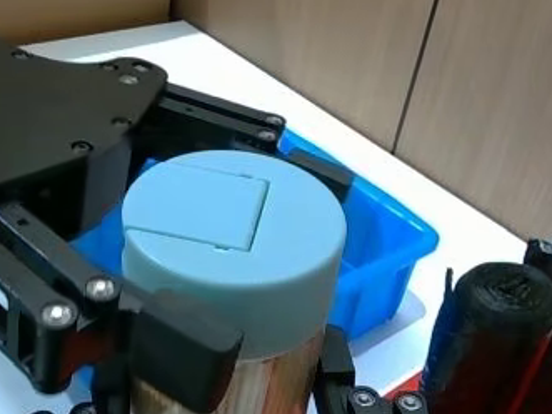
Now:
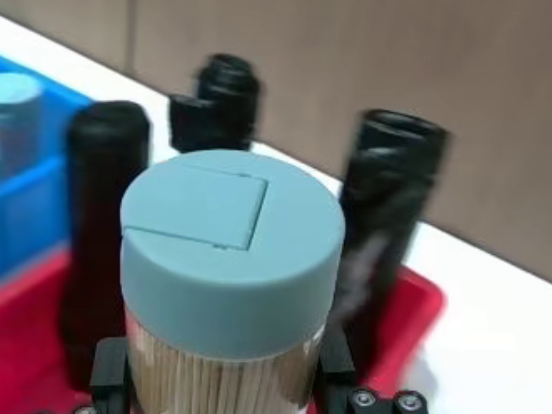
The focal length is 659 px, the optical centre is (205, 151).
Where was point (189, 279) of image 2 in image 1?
moved
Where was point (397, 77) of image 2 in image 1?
out of view
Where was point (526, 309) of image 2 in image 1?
out of view
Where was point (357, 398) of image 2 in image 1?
on the gripper
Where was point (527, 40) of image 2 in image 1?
out of view
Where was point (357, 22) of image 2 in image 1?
out of view
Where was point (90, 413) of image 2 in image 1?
on the gripper
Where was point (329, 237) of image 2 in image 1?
on the gripper
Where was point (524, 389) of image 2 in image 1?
out of view
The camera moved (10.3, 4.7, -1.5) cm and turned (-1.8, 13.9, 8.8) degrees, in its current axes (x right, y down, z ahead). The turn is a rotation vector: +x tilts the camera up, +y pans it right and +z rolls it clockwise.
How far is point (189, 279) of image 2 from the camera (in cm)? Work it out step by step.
Match in image 1: it moved, so can't triangulate
Estimated depth ≈ 11.6 cm
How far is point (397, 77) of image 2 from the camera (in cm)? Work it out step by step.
Match in image 1: out of view, so can't triangulate
Estimated depth ≈ 51.4 cm
